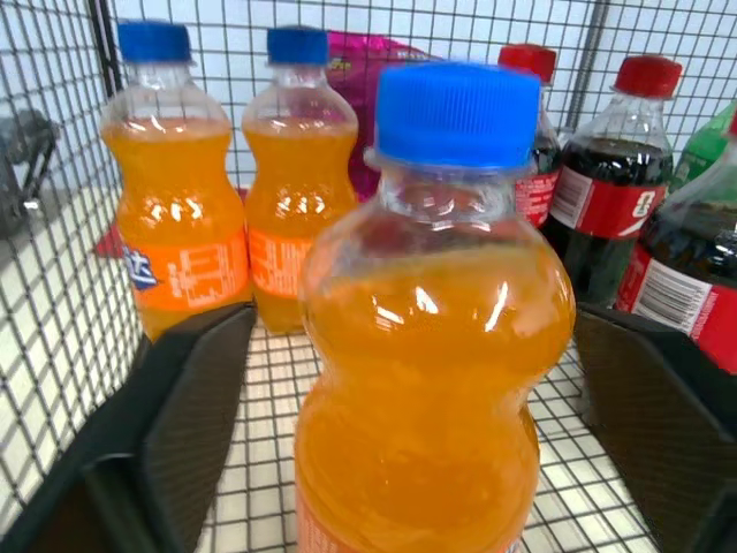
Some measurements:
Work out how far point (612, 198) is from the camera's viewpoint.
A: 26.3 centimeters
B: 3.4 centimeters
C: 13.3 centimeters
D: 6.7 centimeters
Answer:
A
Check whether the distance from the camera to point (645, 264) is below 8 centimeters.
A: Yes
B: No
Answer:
B
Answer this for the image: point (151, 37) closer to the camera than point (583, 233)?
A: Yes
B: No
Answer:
A
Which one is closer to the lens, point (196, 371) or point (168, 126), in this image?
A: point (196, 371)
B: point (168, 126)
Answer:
A
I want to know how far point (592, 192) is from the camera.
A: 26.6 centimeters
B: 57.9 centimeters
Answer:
A
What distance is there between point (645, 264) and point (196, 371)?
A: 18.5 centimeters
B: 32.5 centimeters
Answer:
A
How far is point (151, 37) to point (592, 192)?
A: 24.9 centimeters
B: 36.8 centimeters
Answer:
A
